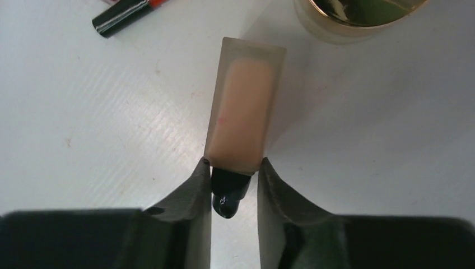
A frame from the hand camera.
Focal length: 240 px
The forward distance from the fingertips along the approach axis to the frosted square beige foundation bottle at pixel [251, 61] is 0.7 in.
